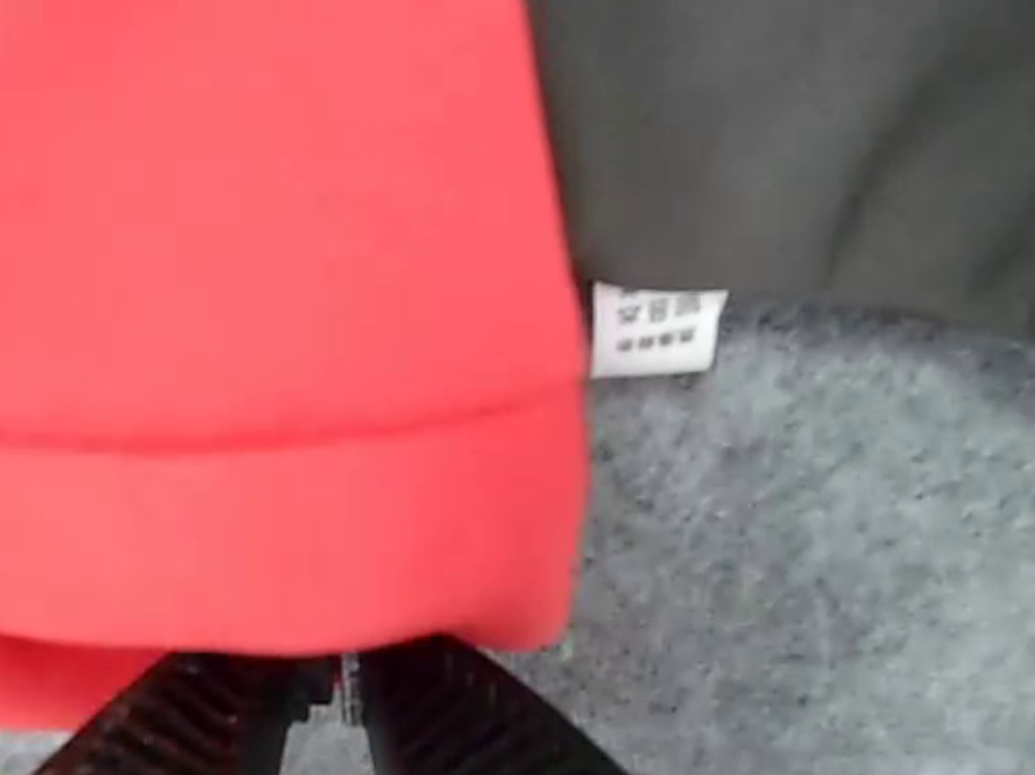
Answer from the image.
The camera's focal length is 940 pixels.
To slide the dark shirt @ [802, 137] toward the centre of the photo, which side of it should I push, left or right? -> right
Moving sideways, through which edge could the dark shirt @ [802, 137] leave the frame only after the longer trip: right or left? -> left
